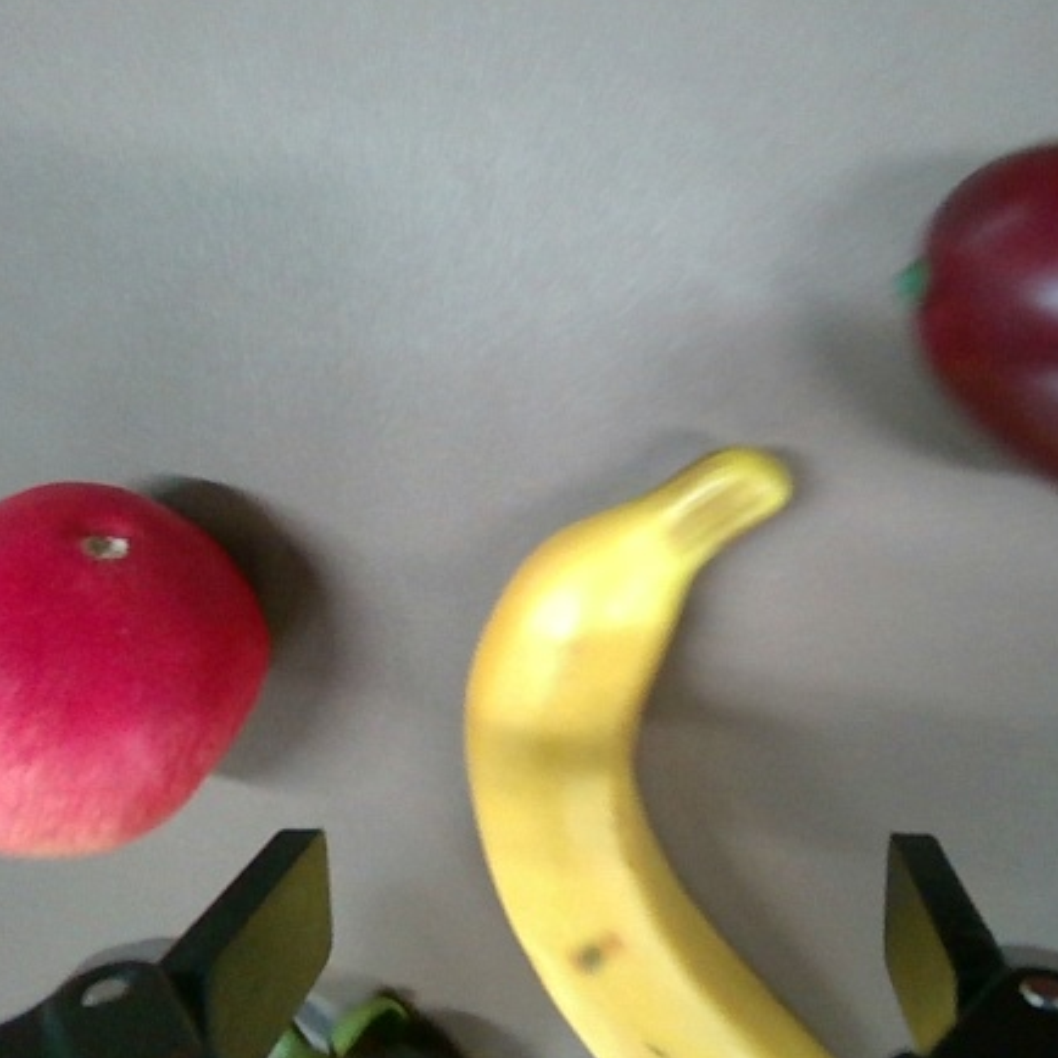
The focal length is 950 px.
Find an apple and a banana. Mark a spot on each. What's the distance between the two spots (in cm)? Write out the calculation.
Apple: pixel (76, 644), depth ≈ 18.1 cm
Banana: pixel (649, 986), depth ≈ 20.5 cm
Offset in the image plane ≈ 13.5 cm
Depth offset = 20.5 - 18.1 = 2.4 cm
Straight-line distance = √(offset in the image plane² + depth offset²) = √(13.5² + 2.4²) = 13.7 cm
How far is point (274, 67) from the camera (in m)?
0.209
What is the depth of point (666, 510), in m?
0.194
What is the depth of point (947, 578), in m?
0.211
